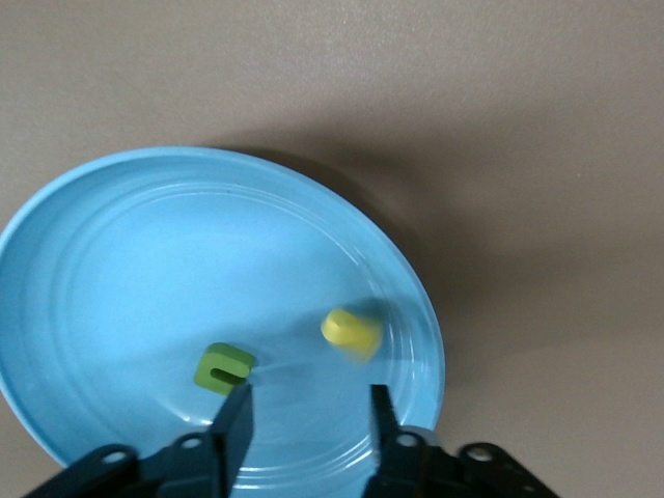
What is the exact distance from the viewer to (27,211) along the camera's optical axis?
147mm

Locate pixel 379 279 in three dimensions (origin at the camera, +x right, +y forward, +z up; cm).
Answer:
(1.8, 16.4, -1.1)

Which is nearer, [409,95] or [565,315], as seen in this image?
[409,95]

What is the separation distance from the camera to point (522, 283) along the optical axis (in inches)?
6.85

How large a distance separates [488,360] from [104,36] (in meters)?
0.209

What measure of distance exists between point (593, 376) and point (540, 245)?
75 mm

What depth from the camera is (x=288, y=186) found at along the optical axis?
14.5 cm

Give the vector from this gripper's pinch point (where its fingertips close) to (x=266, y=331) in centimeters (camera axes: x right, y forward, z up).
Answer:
(-2.1, 2.0, 2.6)

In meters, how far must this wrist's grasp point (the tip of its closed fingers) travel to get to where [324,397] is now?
0.031

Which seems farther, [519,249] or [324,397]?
[324,397]

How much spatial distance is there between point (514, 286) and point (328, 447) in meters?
0.119

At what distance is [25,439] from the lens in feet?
0.739

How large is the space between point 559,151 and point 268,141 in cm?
11.3

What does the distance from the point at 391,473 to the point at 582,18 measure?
6.19 inches

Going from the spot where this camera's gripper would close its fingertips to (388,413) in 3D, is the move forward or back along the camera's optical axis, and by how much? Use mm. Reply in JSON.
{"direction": "back", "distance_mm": 30}

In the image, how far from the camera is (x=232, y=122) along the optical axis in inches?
6.16

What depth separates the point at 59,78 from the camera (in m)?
0.154

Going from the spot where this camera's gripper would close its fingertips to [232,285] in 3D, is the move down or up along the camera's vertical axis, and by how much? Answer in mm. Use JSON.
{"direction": "up", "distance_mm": 48}

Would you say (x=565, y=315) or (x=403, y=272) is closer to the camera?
(x=403, y=272)

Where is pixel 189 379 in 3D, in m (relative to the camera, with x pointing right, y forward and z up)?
(-0.072, 0.197, -0.062)

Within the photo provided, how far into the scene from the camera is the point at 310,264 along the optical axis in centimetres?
17.0

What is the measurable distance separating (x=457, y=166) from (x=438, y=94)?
0.028 metres

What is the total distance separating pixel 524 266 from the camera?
0.561 ft

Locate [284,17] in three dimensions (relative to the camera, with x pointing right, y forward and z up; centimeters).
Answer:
(-1.8, 14.2, 8.4)

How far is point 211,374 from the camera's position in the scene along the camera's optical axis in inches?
7.35

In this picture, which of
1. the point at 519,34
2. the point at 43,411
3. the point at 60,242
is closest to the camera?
the point at 519,34

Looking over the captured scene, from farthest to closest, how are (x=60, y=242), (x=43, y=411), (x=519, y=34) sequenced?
(x=43, y=411) > (x=60, y=242) > (x=519, y=34)
